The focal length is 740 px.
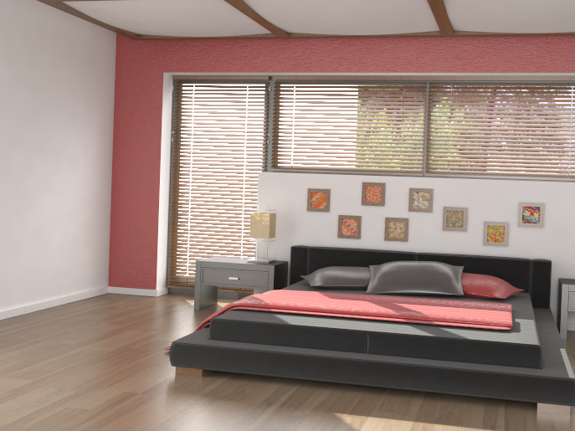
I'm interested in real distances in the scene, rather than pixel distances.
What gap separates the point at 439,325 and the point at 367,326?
1.43 ft

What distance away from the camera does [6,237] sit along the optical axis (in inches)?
227

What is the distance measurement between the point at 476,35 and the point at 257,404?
12.0ft

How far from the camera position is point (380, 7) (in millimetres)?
5076

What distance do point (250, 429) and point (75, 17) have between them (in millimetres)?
4430

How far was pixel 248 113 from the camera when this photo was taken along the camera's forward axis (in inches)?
273

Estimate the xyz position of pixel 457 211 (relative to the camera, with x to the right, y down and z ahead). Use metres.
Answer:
(1.42, -0.03, 6.15)

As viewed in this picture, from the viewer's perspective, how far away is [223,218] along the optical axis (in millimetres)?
7116

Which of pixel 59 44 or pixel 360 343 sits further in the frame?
pixel 59 44

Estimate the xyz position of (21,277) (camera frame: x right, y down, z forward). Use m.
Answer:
(-2.08, 0.48, 5.95)

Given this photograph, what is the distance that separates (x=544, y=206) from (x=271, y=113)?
260 cm

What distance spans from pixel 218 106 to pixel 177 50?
64 cm

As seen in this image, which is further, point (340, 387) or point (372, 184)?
point (372, 184)

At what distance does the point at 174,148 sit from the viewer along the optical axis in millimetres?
7176

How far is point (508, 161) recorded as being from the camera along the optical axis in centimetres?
628

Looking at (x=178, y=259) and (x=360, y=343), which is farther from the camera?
(x=178, y=259)

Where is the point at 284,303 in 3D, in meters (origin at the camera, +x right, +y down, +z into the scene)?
(-0.01, 0.54, 4.62)

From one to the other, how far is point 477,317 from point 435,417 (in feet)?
3.00

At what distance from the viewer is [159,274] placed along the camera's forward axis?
7.12 m

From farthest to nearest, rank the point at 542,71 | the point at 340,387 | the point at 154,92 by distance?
the point at 154,92 → the point at 542,71 → the point at 340,387

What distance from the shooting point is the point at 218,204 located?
7.07 meters

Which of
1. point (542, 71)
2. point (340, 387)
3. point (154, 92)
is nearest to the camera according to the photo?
point (340, 387)

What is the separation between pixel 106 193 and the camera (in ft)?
23.3
